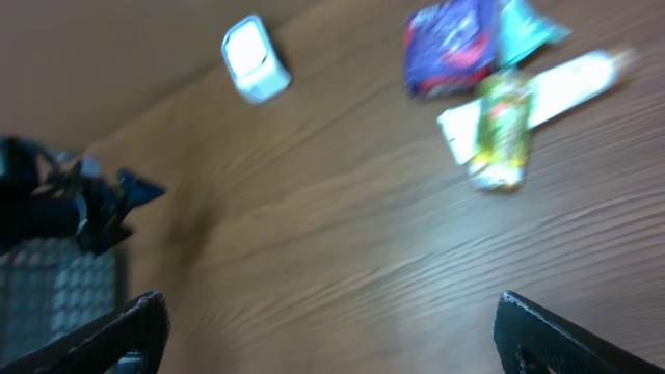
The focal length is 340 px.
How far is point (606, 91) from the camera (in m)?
0.417
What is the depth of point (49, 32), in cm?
63.3
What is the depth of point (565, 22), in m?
0.457
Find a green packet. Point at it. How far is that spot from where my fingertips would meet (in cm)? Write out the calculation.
Where the fingertips would meet: at (328, 309), depth ≈ 9.5 cm
Green packet: at (497, 165), depth ≈ 41.4 cm
Forward = object depth - fingertip depth = 41.4 - 9.5 = 31.9 cm
Right of the fingertips ≈ 20.7 cm
Down from the fingertips ≈ -5.9 cm
Total distance = √(forward² + right² + down²) = √(31.9² + 20.7² + (-5.9)²) = 38.5 cm
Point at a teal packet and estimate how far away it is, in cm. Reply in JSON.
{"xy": [530, 30], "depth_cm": 45.0}
